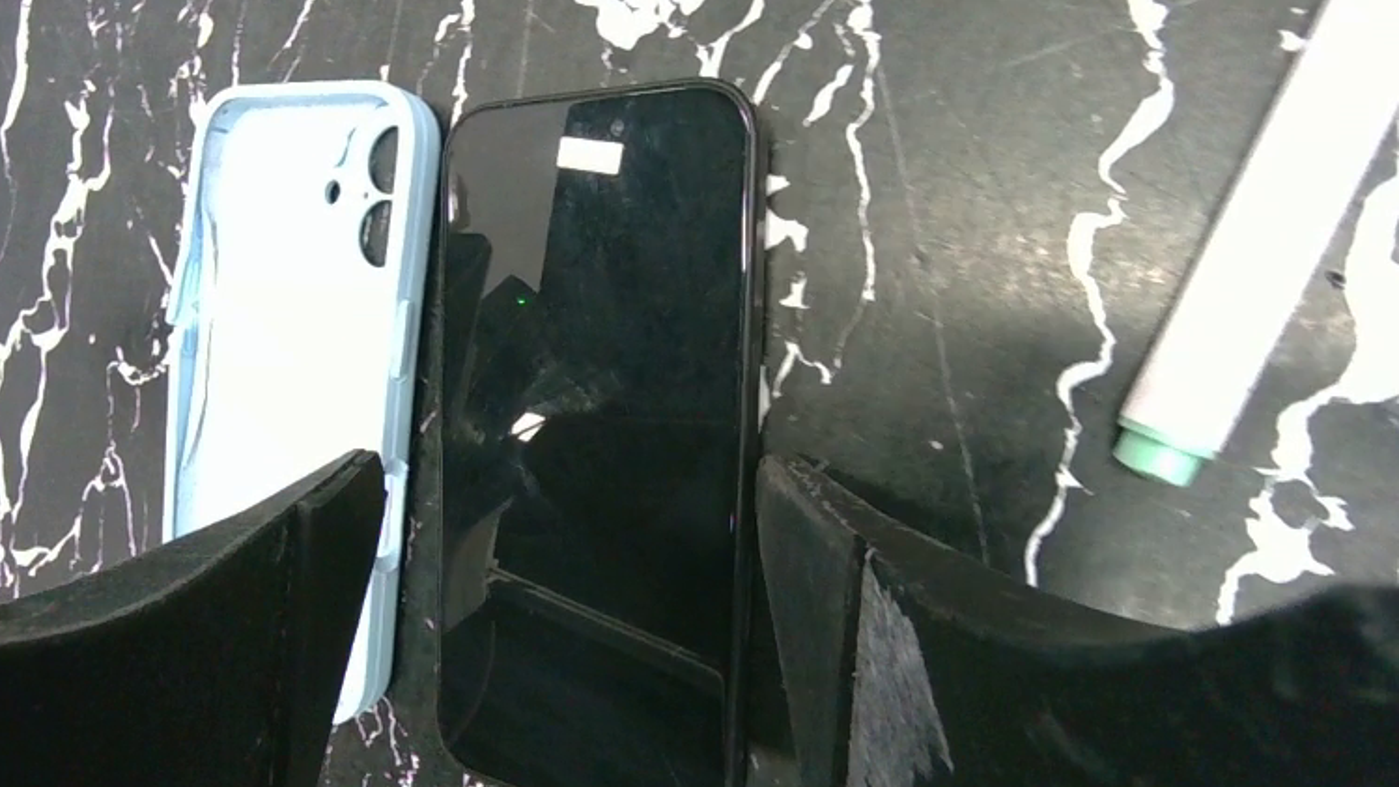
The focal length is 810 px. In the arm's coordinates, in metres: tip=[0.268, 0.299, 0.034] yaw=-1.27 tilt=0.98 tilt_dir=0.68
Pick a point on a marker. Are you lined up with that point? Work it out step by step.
Marker: pixel (1336, 105)
Going straight down, the gripper lands at: (606, 462)
Gap right in the image ≈ 0.114 m
Gap up in the image ≈ 0.054 m
Image right, in the arm's axes = (cos(yaw), sin(yaw)) = (cos(-1.27), sin(-1.27)) = (0.296, -0.955)
Image up, in the arm's axes = (-sin(yaw), cos(yaw)) = (0.955, 0.296)
Move = gap right × image right + gap up × image up = 0.114 × (0.296, -0.955) + 0.054 × (0.955, 0.296) = (0.085, -0.093) m
New position = tip + move = (0.268, 0.299) + (0.085, -0.093) = (0.353, 0.206) m
Distance to move = √(0.085² + (-0.093)²) = 0.126 m
Lined up (within 0.02 m)? 0.126 ≥ 0.02, so no
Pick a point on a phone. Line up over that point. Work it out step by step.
Phone: pixel (598, 290)
Going straight down, the gripper lands at: (606, 462)
Gap right in the image ≈ -0.001 m
Gap up in the image ≈ 0.034 m
Image right, in the arm's axes = (cos(yaw), sin(yaw)) = (cos(-1.27), sin(-1.27)) = (0.296, -0.955)
Image up, in the arm's axes = (-sin(yaw), cos(yaw)) = (0.955, 0.296)
Move = gap right × image right + gap up × image up = -0.001 × (0.296, -0.955) + 0.034 × (0.955, 0.296) = (0.032, 0.011) m
New position = tip + move = (0.268, 0.299) + (0.032, 0.011) = (0.300, 0.310) m
Distance to move = √(0.032² + 0.011²) = 0.034 m
Already lined up (within 0.02 m)? 0.034 ≥ 0.02, so no
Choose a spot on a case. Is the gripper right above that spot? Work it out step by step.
Case: pixel (296, 318)
Going straight down, the gripper lands at: (606, 462)
Gap right in the image ≈ -0.090 m
Gap up in the image ≈ 0.032 m
Image right, in the arm's axes = (cos(yaw), sin(yaw)) = (cos(-1.27), sin(-1.27)) = (0.296, -0.955)
Image up, in the arm's axes = (-sin(yaw), cos(yaw)) = (0.955, 0.296)
Move = gap right × image right + gap up × image up = -0.090 × (0.296, -0.955) + 0.032 × (0.955, 0.296) = (0.004, 0.095) m
New position = tip + move = (0.268, 0.299) + (0.004, 0.095) = (0.272, 0.394) m
Distance to move = √(0.004² + 0.095²) = 0.095 m
Lined up (within 0.02 m)? 0.095 ≥ 0.02, so no
